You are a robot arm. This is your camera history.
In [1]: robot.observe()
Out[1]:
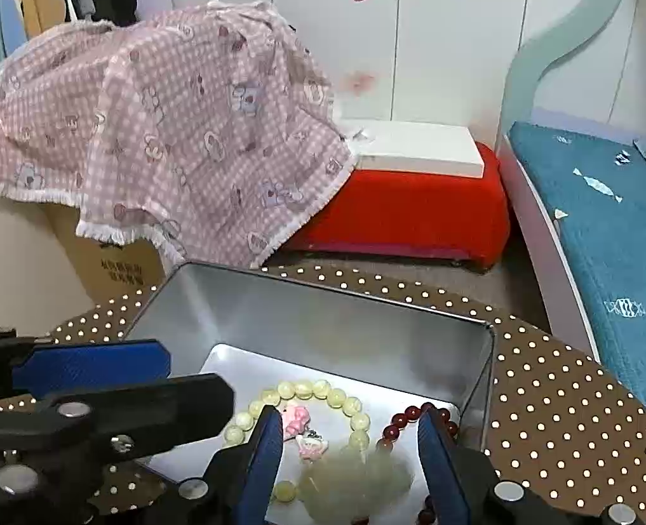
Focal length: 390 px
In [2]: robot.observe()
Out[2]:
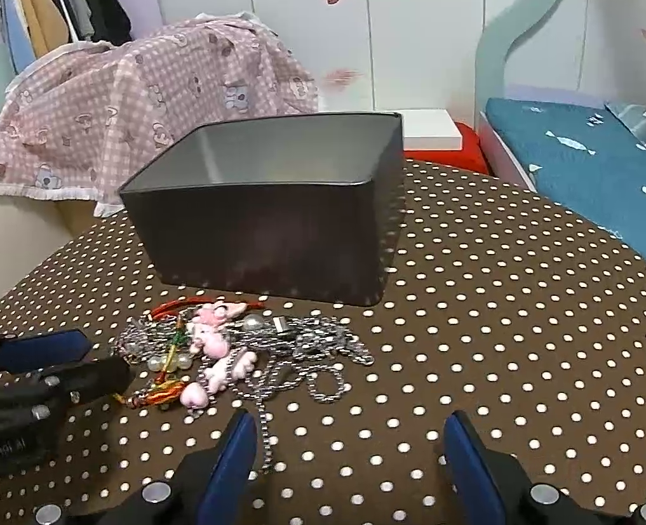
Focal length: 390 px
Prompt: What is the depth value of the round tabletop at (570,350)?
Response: 152 mm

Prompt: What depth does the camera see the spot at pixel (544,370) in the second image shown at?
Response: 147 mm

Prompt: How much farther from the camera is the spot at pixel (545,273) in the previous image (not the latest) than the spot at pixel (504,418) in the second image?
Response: 663 mm

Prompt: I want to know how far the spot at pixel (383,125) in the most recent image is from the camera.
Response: 207 mm

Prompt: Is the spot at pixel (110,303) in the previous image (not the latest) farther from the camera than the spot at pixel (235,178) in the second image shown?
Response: Yep

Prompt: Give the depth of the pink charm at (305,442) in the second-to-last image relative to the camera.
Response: 166 mm

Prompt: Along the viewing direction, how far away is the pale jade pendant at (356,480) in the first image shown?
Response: 152 mm

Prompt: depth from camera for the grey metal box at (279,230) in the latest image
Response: 178 mm

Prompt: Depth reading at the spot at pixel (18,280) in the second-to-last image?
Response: 763 mm

